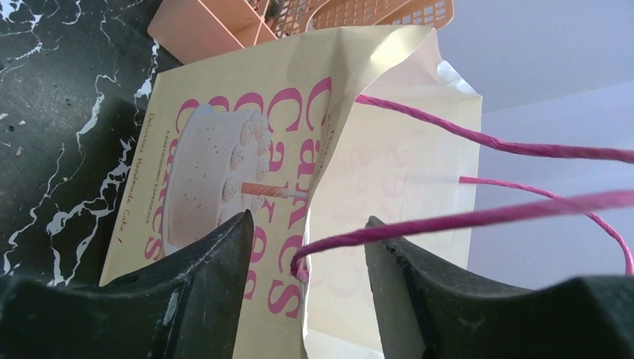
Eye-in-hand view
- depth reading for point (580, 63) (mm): 738
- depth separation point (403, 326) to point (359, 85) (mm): 50
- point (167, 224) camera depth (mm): 242
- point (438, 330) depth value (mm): 63
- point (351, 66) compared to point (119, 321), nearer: point (119, 321)
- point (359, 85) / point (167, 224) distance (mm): 181
